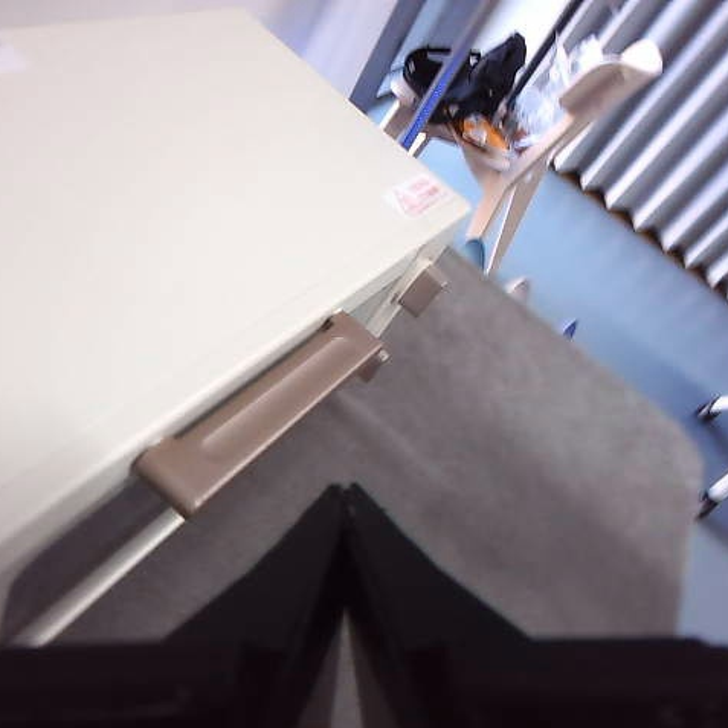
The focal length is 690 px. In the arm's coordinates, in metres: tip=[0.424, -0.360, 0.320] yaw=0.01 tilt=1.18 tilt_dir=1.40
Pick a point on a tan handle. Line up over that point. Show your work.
Tan handle: pixel (190, 464)
Going straight down, the gripper lands at: (209, 713)
Error right in the picture ~ -0.016 m
Error up in the picture ~ 0.081 m
Picture right, in the arm's axes = (cos(yaw), sin(yaw)) = (cos(0.01), sin(0.01)) = (1.000, 0.010)
Picture up, in the arm's axes = (-sin(yaw), cos(yaw)) = (-0.010, 1.000)
Move = error right * picture right + error up * picture up = -0.016 * (1.000, 0.010) + 0.081 * (-0.010, 1.000) = (-0.017, 0.081) m
Target = tip + move = (0.424, -0.360) + (-0.017, 0.081) = (0.407, -0.279) m
Length of the move = sqrt((-0.017)**2 + 0.081**2) = 0.083 m
Lined up to begin with (within 0.02 m)? 0.083 >= 0.02, so no
